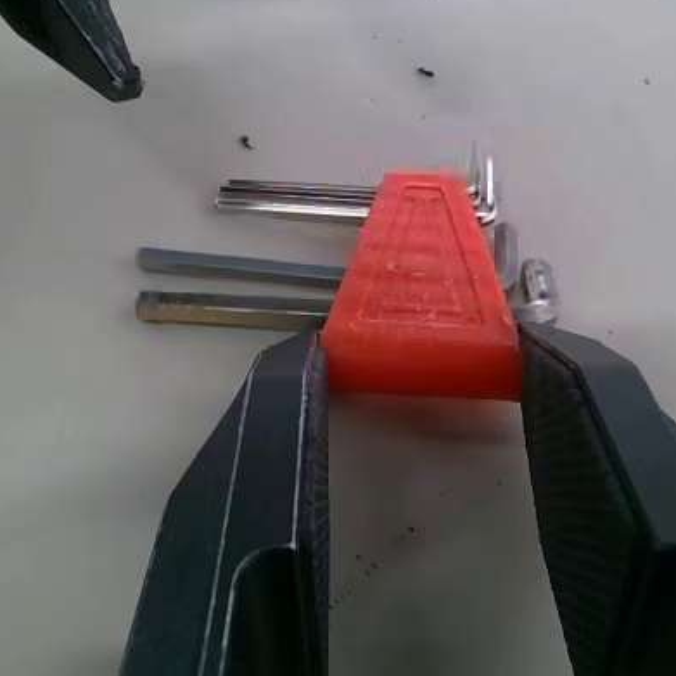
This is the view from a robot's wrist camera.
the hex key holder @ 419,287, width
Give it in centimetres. 2.3 cm
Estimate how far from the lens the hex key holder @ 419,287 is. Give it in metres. 0.099 m
